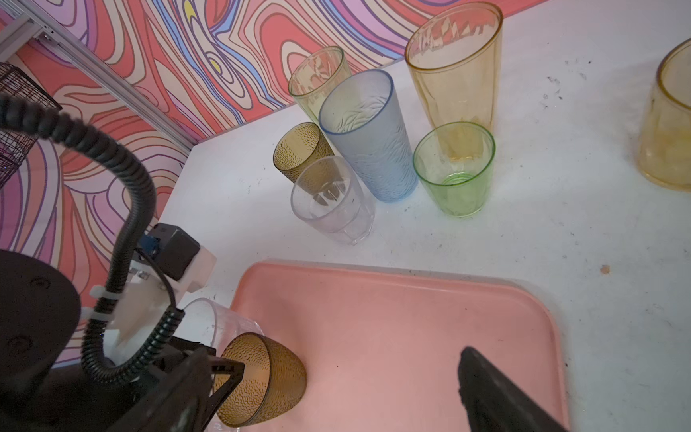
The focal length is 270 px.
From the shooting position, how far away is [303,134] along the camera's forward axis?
1.259ft

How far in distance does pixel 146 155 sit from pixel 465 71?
0.79 metres

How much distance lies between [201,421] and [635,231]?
33.6cm

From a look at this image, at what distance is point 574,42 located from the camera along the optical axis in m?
0.35

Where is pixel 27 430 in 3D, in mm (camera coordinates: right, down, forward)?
(-157, 99, 123)

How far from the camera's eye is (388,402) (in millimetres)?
261

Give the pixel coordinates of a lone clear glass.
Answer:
(331, 203)

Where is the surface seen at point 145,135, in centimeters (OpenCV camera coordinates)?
(-54.8, -20.7, 69.3)

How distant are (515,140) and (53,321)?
412 mm

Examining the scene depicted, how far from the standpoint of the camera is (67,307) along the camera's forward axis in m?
0.11

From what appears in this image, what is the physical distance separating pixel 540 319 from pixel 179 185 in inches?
30.18

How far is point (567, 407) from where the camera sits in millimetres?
214

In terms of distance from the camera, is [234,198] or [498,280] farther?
[234,198]

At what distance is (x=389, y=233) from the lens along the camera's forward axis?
34.5 centimetres

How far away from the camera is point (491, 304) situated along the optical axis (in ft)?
0.86

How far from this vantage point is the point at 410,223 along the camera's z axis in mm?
339

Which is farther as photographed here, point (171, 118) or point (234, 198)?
point (171, 118)

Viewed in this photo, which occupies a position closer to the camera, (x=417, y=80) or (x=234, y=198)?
(x=417, y=80)
